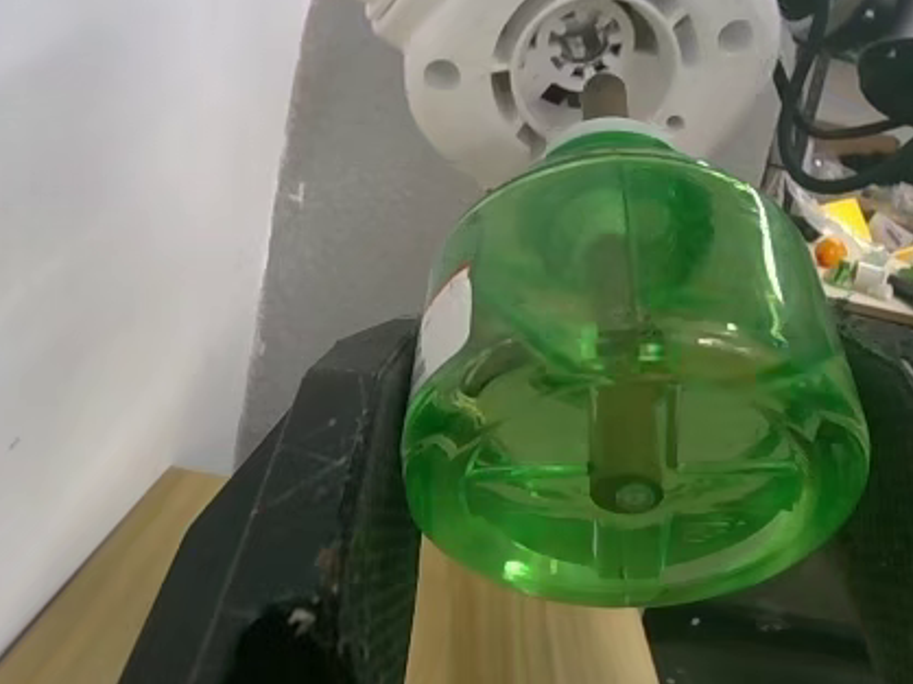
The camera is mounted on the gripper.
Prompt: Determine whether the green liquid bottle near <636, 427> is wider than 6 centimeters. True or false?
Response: False

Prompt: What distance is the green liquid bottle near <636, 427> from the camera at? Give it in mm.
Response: It's roughly 72 millimeters from the lens.

